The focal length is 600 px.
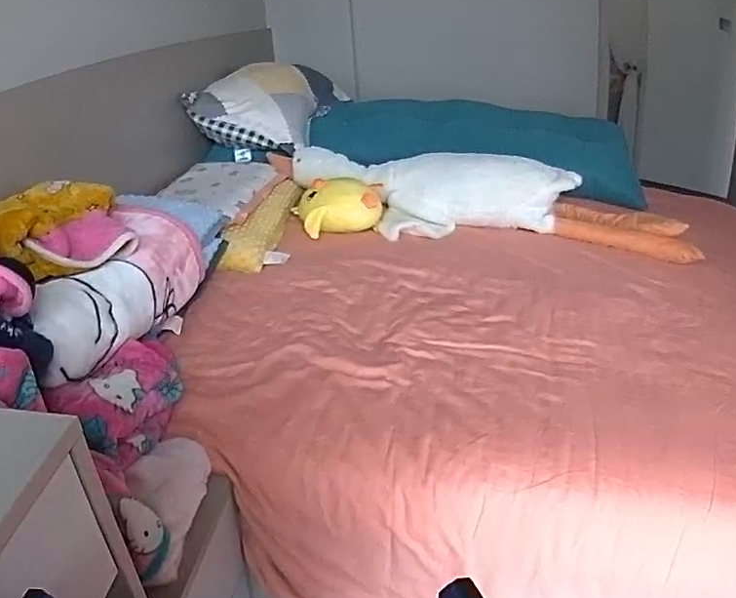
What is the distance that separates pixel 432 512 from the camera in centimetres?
78.4

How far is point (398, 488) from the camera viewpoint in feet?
2.590

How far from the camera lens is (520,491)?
30.60 inches

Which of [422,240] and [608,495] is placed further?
[422,240]

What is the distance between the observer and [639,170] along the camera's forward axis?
385.2cm

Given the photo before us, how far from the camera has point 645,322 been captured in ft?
3.760

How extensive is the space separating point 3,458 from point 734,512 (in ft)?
3.050

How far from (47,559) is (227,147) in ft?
5.612

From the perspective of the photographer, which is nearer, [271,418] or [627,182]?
[271,418]

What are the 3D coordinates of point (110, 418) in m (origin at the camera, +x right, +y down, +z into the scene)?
(-0.327, 0.145, 0.702)

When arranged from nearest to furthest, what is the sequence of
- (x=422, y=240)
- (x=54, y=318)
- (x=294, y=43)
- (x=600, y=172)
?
(x=54, y=318), (x=422, y=240), (x=600, y=172), (x=294, y=43)

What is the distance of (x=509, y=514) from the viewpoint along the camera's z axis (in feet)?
2.532

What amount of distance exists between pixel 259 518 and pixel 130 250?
0.478 m

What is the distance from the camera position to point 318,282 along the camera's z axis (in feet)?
4.091

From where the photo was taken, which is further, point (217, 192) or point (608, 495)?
point (217, 192)

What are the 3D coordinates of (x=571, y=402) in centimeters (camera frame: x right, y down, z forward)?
(33.2, 15.0, 91.9)

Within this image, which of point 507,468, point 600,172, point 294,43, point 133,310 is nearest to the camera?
point 507,468

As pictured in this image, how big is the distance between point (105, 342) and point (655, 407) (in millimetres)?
873

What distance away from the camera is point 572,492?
772 mm

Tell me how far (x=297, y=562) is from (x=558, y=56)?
8.631ft

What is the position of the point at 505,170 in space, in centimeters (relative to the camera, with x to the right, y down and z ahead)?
(36.1, -34.2, 151.1)

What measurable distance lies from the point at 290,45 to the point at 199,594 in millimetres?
2613

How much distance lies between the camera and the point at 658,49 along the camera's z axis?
11.331 ft
